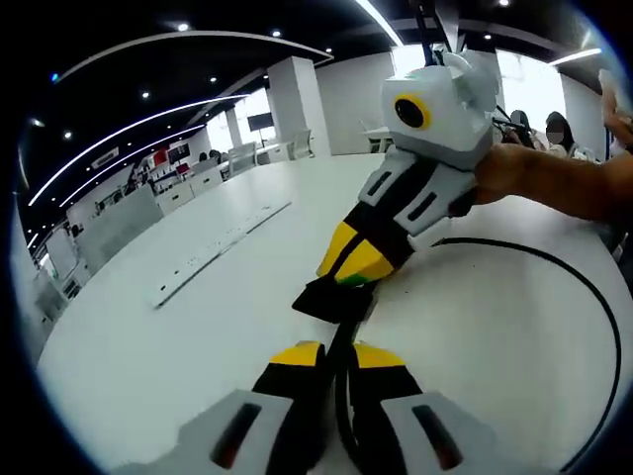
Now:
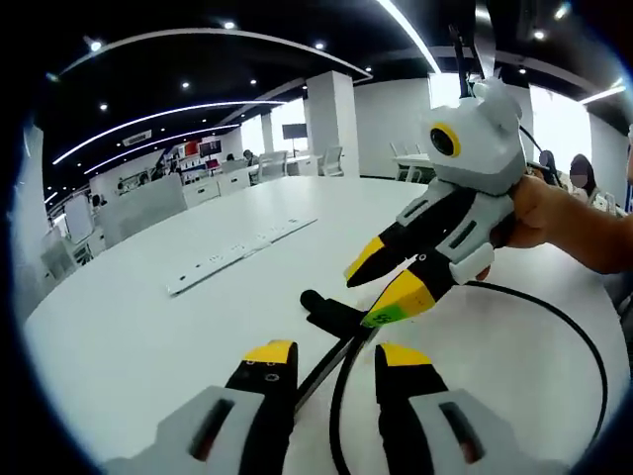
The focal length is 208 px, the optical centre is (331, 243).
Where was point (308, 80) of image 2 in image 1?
[268, 69]
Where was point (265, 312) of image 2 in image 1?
[249, 305]
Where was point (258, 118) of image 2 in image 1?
[223, 114]
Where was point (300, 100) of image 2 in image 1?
[262, 90]
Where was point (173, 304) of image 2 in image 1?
[159, 314]
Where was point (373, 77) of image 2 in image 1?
[334, 57]
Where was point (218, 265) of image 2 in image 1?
[197, 266]
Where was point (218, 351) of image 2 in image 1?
[207, 356]
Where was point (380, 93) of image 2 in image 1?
[342, 72]
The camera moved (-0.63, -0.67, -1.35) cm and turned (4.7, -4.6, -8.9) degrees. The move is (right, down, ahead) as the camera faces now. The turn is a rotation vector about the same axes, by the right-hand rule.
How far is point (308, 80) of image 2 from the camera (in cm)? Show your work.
Match in image 1: (268, 69)
Lens distortion: too large to triangulate
Depth ≈ 361.4 cm
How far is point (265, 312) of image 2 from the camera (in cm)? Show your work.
Match in image 1: (249, 305)
Lens distortion: too large to triangulate
Depth ≈ 18.7 cm
